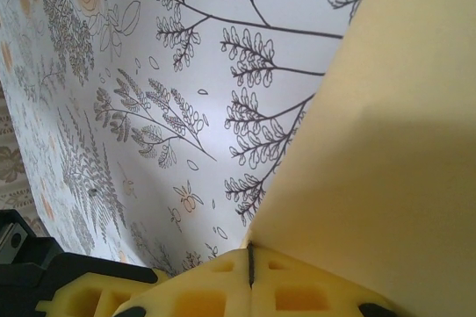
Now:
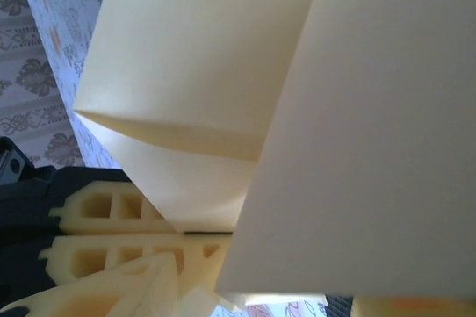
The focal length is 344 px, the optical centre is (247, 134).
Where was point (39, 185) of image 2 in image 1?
moved
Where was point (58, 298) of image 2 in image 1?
on the gripper
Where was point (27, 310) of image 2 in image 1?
on the gripper
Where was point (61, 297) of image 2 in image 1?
on the gripper
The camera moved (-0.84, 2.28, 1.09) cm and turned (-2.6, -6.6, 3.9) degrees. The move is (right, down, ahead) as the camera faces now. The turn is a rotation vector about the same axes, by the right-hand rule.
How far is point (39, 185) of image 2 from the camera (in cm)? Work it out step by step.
Same point in image 1: it moved, so can't triangulate
Depth ≈ 11.8 cm
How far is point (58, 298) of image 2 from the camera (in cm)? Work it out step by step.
Same point in image 1: it moves with the camera, so can't triangulate
Depth ≈ 6.5 cm
